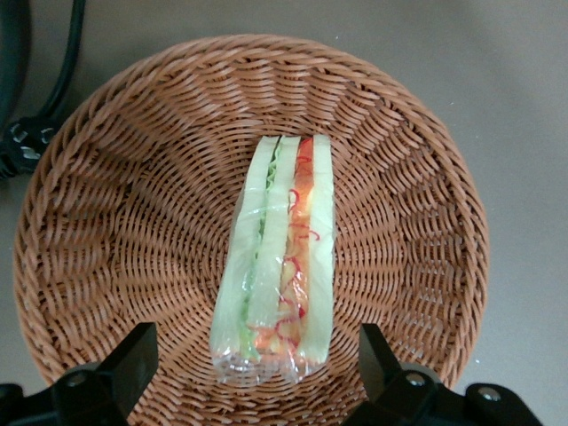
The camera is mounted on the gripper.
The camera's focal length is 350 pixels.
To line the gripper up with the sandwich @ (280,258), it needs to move 1 cm to the right.
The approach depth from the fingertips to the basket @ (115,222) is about 9 cm.
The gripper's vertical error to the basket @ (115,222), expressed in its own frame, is 4 cm up.
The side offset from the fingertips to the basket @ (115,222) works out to 11 cm to the left.
